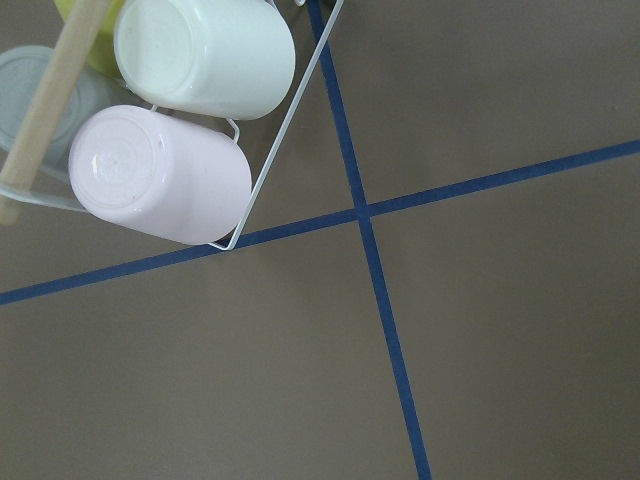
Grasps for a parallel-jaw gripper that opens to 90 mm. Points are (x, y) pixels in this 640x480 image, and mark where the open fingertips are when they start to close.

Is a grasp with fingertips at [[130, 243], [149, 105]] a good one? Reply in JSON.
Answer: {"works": true}

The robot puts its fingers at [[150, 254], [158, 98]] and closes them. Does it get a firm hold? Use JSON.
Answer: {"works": true}

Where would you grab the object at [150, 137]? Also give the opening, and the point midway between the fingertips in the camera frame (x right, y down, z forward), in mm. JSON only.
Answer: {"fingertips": [[139, 250], [187, 102]], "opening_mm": 85, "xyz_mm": [-86, -36, 254]}

